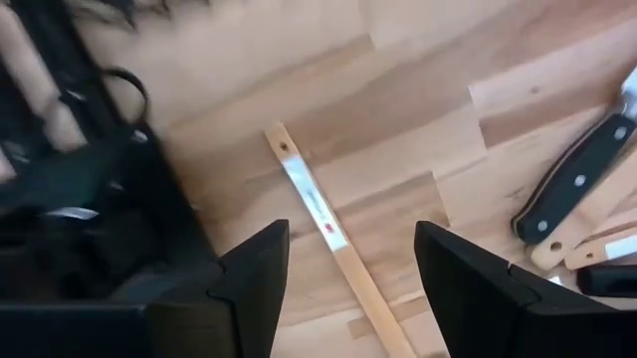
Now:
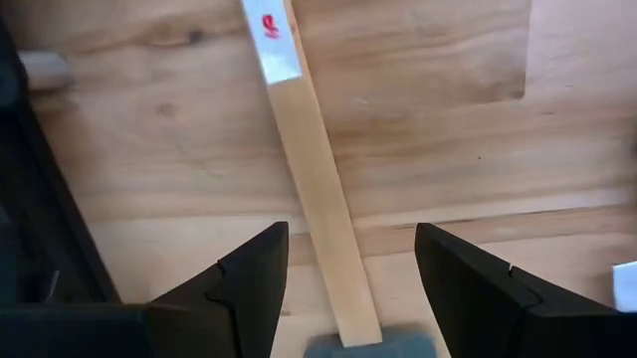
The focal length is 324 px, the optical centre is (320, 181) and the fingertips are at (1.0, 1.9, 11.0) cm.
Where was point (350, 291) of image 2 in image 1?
[397, 343]
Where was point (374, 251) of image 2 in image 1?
[404, 317]
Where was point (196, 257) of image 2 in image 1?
[305, 346]
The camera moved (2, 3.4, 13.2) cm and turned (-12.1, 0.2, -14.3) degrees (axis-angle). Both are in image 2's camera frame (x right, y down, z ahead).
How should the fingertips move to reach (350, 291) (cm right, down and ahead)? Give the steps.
Match in image 1: (397, 343)
Lens distortion: small, but the parallax is too slight for a reliable depth
Estimated depth ≈ 14.7 cm
Right of the camera = (x - centre x) × depth / focal length = (350 - 320) × 14.7 / 324 = 1.4 cm
Down from the camera = (y - centre y) × depth / focal length = (291 - 181) × 14.7 / 324 = 5.0 cm
Offset = (right, down, depth) - fingertips = (1.4, 5.0, 14.7) - (1.0, 1.9, 11.0) = (0.4, 3.1, 3.7) cm
Is that point where the fingertips would close? no
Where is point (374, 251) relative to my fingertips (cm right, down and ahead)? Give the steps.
Match in image 1: (404, 317)
Lens distortion: small
Corrected for the turn = (404, 317) rotated by (12.1, -0.2, 14.3) degrees = (372, 257)
Parallax in y = 257 - 251 = 6 px, too small to triangulate
Estimated depth ≈ 13.9 cm
Right of the camera = (x - centre x) × depth / focal length = (374 - 320) × 13.9 / 324 = 2.3 cm
Down from the camera = (y - centre y) × depth / focal length = (251 - 181) × 13.9 / 324 = 3.0 cm
Offset = (right, down, depth) - fingertips = (2.3, 3.0, 13.9) - (1.0, 1.9, 11.0) = (1.3, 1.1, 2.9) cm
Is that point where the fingertips would close? no
